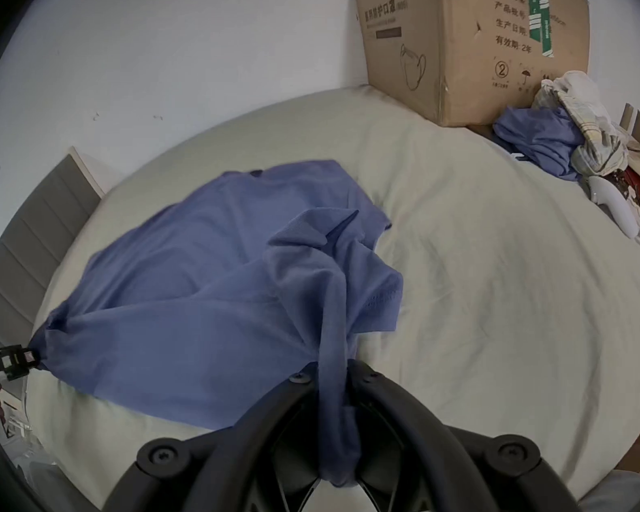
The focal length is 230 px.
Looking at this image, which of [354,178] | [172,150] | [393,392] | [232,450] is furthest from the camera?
[172,150]

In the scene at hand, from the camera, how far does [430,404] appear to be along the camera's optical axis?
0.126 metres

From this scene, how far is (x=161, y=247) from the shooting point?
303mm

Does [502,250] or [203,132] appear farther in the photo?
[203,132]

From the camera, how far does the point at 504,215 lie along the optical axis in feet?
0.684

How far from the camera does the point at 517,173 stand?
25.0cm

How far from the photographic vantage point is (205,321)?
7.97 inches

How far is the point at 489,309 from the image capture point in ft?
0.506

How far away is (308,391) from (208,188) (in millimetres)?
379

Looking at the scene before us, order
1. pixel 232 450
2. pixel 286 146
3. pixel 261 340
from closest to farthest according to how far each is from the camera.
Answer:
pixel 232 450
pixel 261 340
pixel 286 146

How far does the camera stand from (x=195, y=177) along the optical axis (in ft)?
1.529

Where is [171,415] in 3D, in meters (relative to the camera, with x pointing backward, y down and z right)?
(-0.148, 0.141, -0.140)

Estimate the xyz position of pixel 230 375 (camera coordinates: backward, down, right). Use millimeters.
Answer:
(-166, 98, -76)

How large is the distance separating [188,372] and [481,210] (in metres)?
0.351

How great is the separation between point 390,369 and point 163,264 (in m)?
0.307

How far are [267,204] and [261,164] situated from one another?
0.517ft

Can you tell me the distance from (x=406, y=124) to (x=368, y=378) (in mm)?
483

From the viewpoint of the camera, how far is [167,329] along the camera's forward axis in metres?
0.209

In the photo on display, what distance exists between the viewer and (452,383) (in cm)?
13.0

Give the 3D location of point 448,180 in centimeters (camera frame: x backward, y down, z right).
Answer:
(-26.4, -10.2, 16.8)

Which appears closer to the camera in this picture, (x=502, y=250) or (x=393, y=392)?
(x=393, y=392)

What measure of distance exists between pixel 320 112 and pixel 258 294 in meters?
0.561
